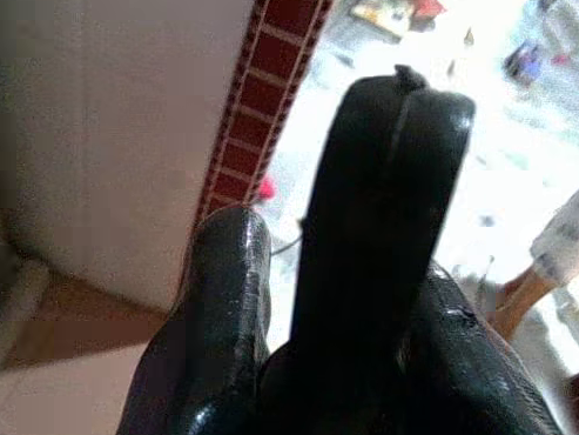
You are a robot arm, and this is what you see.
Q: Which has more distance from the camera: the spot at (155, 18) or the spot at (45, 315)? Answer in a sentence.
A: The spot at (45, 315), it's more distant.
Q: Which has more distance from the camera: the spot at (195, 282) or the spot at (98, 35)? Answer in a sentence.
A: The spot at (98, 35), it's more distant.
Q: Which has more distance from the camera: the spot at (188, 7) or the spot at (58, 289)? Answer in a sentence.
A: The spot at (58, 289), it's more distant.
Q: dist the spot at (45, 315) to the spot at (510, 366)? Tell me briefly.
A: Looks like 0.955m.
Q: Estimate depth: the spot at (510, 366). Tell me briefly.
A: Depth: 0.060m.
